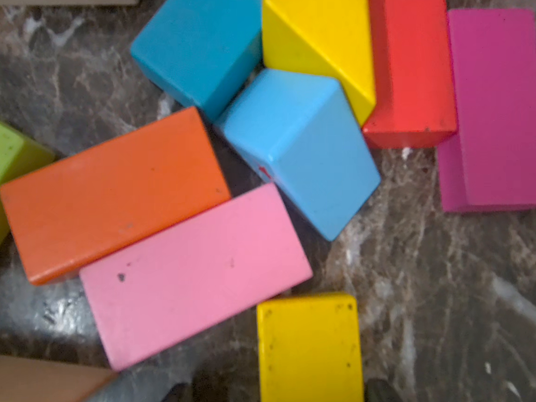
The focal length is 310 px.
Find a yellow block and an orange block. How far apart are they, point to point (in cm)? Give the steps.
Yellow block: pixel (308, 329), depth ≈ 8.8 cm
Orange block: pixel (93, 203), depth ≈ 9.0 cm
Offset across the image ≈ 7.0 cm
Depth offset = 9.0 - 8.8 = 0.2 cm
Total distance = sqrt(offset across the image^2 + depth offset^2) = sqrt(7.0^2 + 0.2^2) = 7.0 cm
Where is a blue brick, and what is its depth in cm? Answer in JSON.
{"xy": [196, 53], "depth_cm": 9.6}
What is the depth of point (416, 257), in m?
0.11
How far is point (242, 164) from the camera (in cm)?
10.8
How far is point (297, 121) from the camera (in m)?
0.08
